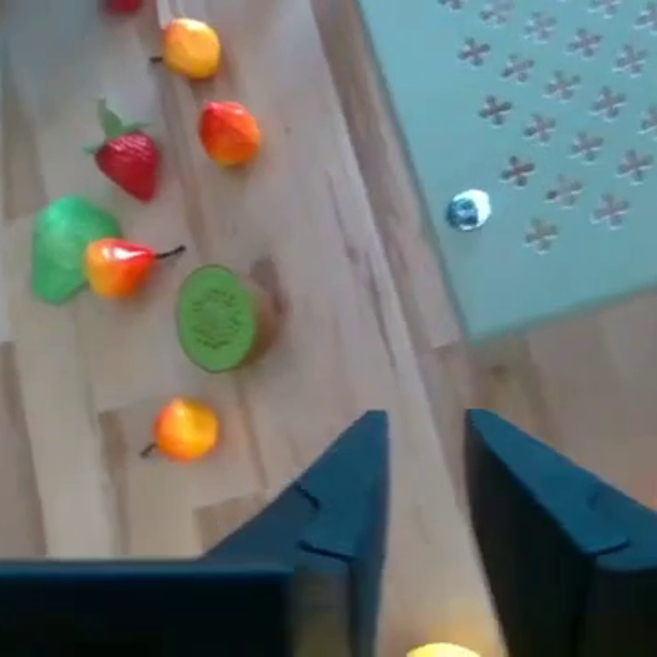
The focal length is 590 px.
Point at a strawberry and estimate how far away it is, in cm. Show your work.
Location: (125, 154)
Edge pixels: (106, 174), (141, 130)
Span in pixels = √((141 − 106)² + (174 − 130)²) = 56 px
Actual span ≈ 3.0 cm
Depth = focal length × actual span ÷ span in pixels = 590 × 3.0 ÷ 56 = 31.6 cm
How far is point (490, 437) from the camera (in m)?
0.092
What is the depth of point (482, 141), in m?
0.132
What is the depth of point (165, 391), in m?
0.312
